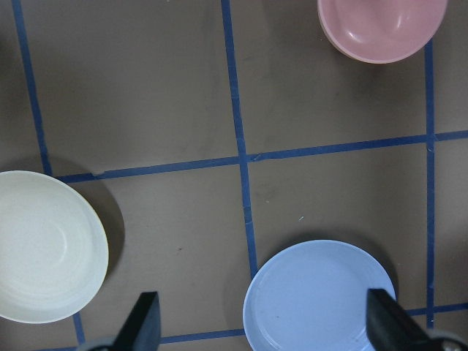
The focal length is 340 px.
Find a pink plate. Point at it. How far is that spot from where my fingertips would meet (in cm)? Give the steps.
Where the fingertips would meet: pixel (261, 300), depth: about 16.0 cm
Pink plate: pixel (373, 31), depth: about 39.9 cm
Forward = object depth - fingertip depth = 39.9 - 16.0 = 23.9 cm
Right of the fingertips: about 14.9 cm
Down from the fingertips: about -22.8 cm
Total distance = sqrt(forward^2 + right^2 + down^2) = sqrt(23.9^2 + 14.9^2 + (-22.8)^2) = 36.2 cm
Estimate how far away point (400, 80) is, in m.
0.417
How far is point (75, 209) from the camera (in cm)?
42.8
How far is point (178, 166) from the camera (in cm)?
43.0
